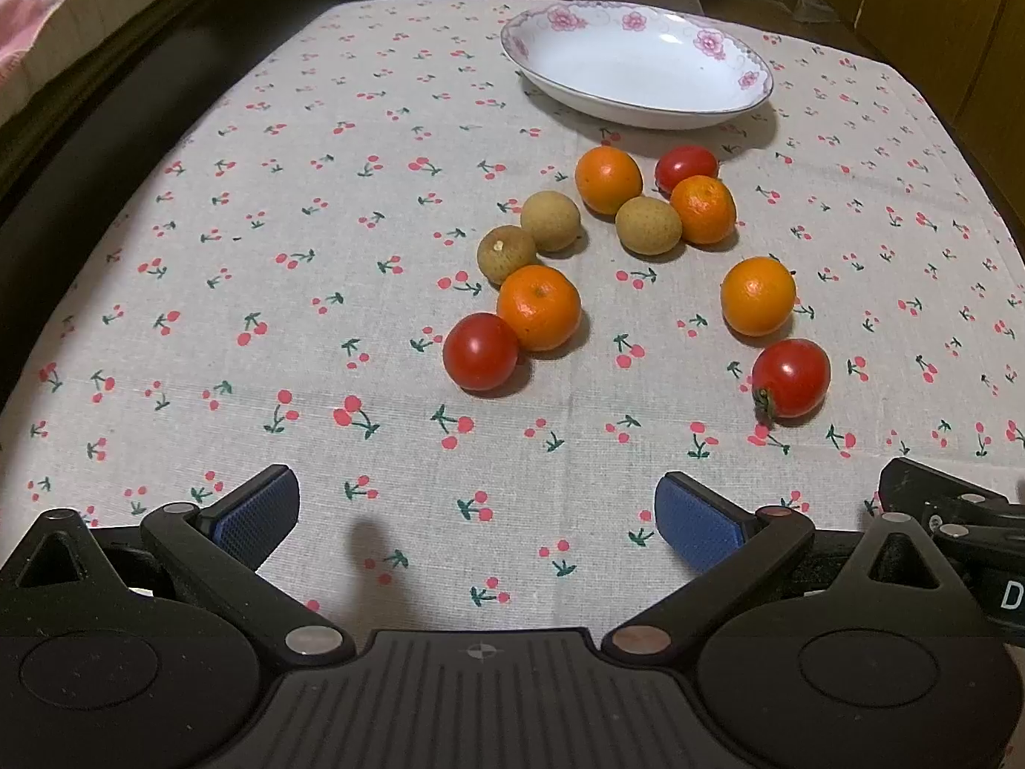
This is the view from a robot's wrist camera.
Prompt: Would lifting the cherry-print cloth located at (269,300) straight up in the picture leave it on the left side of the image?
Response: Yes.

Prompt: Measuring x from the photo's centre, increasing to the right, is the cherry-print cloth located at (269,300)'s horizontal error positive or negative?
Response: Negative.

